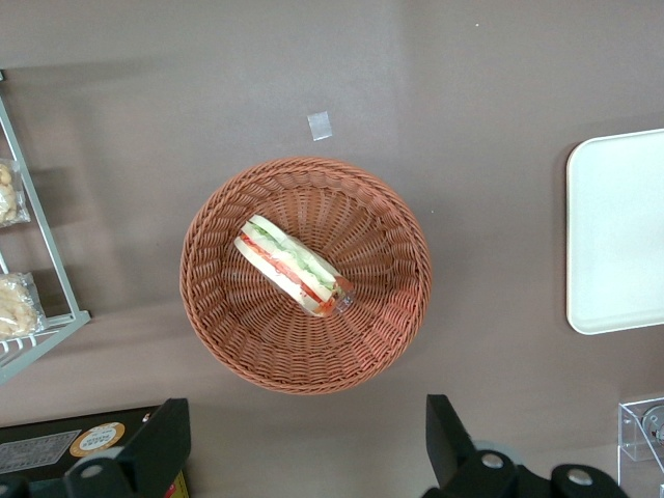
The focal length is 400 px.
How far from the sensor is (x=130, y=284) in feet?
1.722

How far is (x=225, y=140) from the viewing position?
19.05 inches

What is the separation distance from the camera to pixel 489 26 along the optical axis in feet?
1.516

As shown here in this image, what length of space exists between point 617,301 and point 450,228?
26.0 cm

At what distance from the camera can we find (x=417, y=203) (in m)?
0.511

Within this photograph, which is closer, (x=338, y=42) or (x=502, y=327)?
(x=338, y=42)

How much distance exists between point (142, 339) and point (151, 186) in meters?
0.210

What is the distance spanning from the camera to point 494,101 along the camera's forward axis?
483mm

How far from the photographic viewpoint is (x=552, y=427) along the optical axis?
1.976 ft

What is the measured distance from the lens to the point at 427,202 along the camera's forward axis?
1.677 ft

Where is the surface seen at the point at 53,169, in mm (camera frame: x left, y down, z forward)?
(341, -103, 484)

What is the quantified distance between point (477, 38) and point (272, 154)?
0.275 metres

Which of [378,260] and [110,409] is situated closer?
[378,260]

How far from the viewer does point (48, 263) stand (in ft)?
1.674

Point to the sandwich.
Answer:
(291, 267)

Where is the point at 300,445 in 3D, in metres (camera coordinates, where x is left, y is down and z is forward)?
(0.051, 0.284, 0.596)

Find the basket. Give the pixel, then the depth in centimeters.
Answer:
(213, 311), 48.9 centimeters

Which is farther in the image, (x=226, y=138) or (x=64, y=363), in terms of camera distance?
(x=64, y=363)

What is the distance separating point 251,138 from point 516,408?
0.531 m
